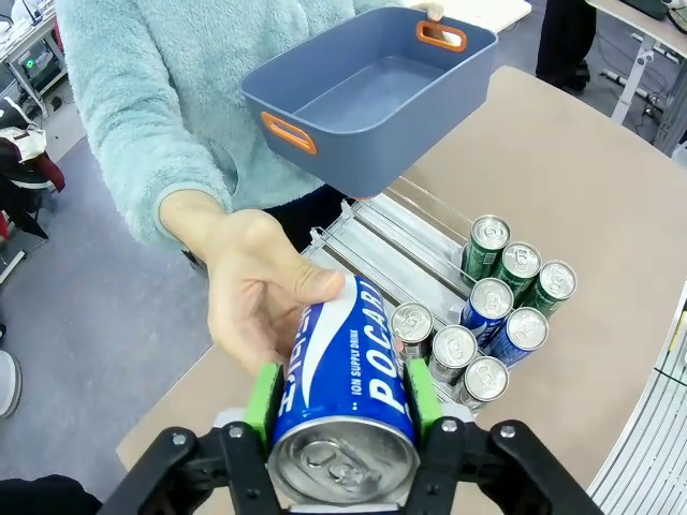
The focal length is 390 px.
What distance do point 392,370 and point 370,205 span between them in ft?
1.819

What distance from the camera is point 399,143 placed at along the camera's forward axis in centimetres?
36.3

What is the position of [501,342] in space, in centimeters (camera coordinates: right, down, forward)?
(18.7, 9.7, 43.0)

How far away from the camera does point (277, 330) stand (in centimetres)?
23.4

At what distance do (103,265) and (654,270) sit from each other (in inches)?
87.52

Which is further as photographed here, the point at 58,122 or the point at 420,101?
the point at 58,122

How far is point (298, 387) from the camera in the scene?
0.126 metres

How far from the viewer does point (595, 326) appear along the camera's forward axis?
0.523 m

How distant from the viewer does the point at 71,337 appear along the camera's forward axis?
1601 mm

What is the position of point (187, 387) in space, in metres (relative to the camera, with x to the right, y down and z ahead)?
(-0.255, 0.204, 0.569)

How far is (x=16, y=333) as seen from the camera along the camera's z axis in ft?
5.420

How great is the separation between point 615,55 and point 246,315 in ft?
10.858

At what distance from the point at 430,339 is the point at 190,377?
38.5 centimetres

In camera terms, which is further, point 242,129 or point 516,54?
point 516,54

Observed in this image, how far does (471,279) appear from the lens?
1.785 feet

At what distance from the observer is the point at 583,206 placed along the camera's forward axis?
620mm

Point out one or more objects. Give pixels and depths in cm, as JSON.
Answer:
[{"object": "blue can", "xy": [346, 376], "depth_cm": 12.4}]

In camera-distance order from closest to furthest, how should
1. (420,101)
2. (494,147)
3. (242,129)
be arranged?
(420,101) < (242,129) < (494,147)
